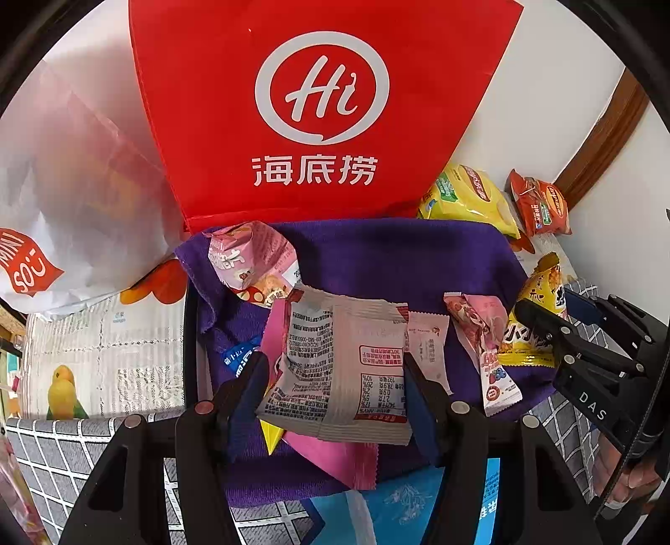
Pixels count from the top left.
Q: If a sheet were pulled sideways across the picture so it covered the pink candy packet at x=252, y=258 before the yellow packet at x=461, y=193, which side would it come from, left or right?
A: left
Q: With x set to the pink candy packet at x=252, y=258's center column, would img[:, :x] contain the yellow packet at x=461, y=193's center?
A: no
Q: Does `assert z(the pink candy packet at x=252, y=258) >= z(the yellow packet at x=461, y=193)` pass, with z the distance along the camera's optical axis?
A: no
